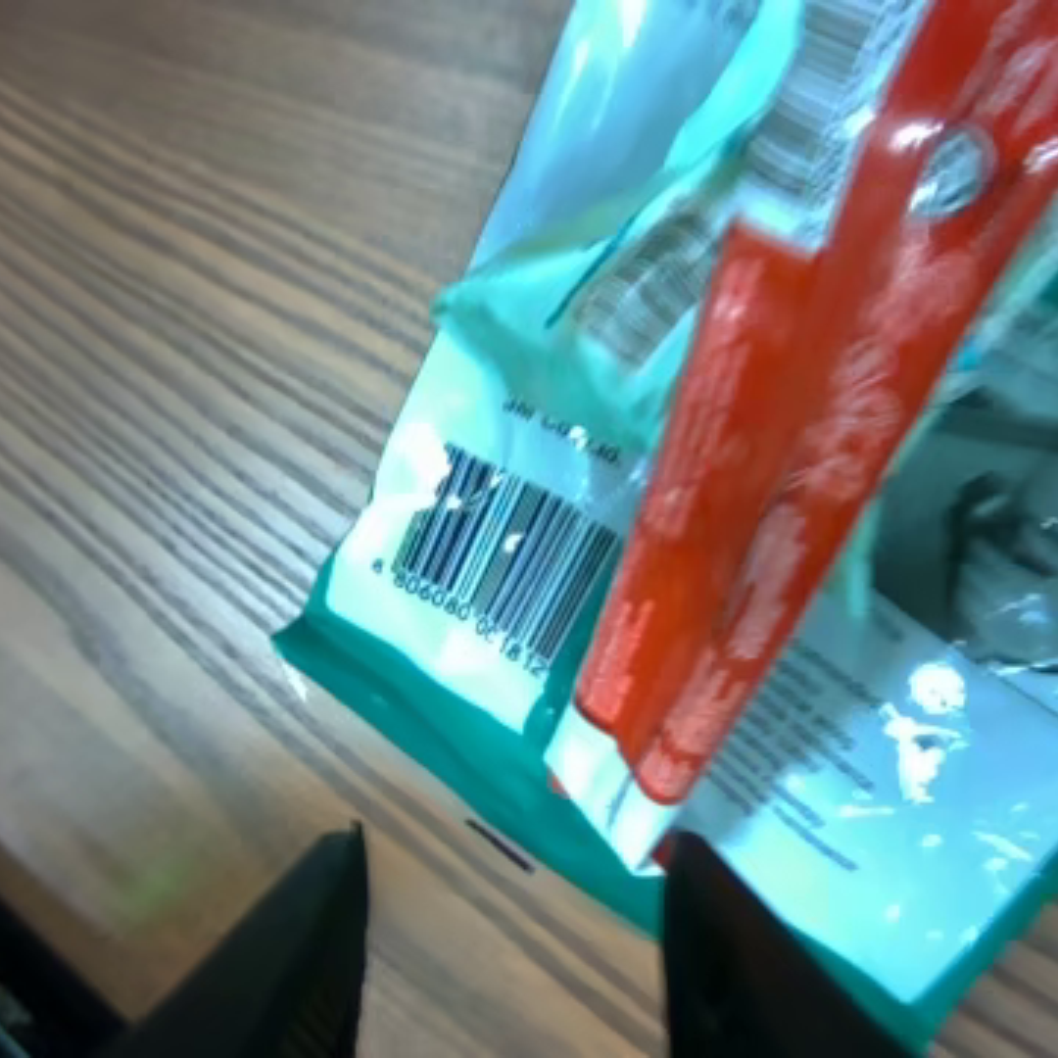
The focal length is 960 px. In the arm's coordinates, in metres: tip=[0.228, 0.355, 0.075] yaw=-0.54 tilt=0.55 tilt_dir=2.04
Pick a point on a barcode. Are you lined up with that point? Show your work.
Barcode: at (501, 559)
Where the gripper would land: (667, 726)
Error right in the picture ≈ -0.041 m
Error up in the picture ≈ 0.016 m
Picture right, in the arm's axes = (cos(yaw), sin(yaw)) = (cos(-0.54), sin(-0.54)) = (0.858, -0.514)
Picture up, in the arm's axes = (-sin(yaw), cos(yaw)) = (0.514, 0.858)
Move = error right × picture right + error up × picture up = -0.041 × (0.858, -0.514) + 0.016 × (0.514, 0.858) = (-0.027, 0.035) m
New position = tip + move = (0.228, 0.355) + (-0.027, 0.035) = (0.201, 0.390) m
Length of the move = √((-0.027)² + 0.035²) = 0.044 m
Lined up (within 0.02 m)? 0.044 ≥ 0.02, so no
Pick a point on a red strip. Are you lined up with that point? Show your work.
Red strip: at (844, 383)
Where the gripper would land: (667, 726)
Error right in the picture ≈ 0.025 m
Error up in the picture ≈ 0.049 m
Picture right, in the arm's axes = (cos(yaw), sin(yaw)) = (cos(-0.54), sin(-0.54)) = (0.858, -0.514)
Picture up, in the arm's axes = (-sin(yaw), cos(yaw)) = (0.514, 0.858)
Move = error right × picture right + error up × picture up = 0.025 × (0.858, -0.514) + 0.049 × (0.514, 0.858) = (0.047, 0.029) m
New position = tip + move = (0.228, 0.355) + (0.047, 0.029) = (0.275, 0.384) m
Length of the move = √(0.047² + 0.029²) = 0.055 m
Lined up (within 0.02 m)? 0.055 ≥ 0.02, so no
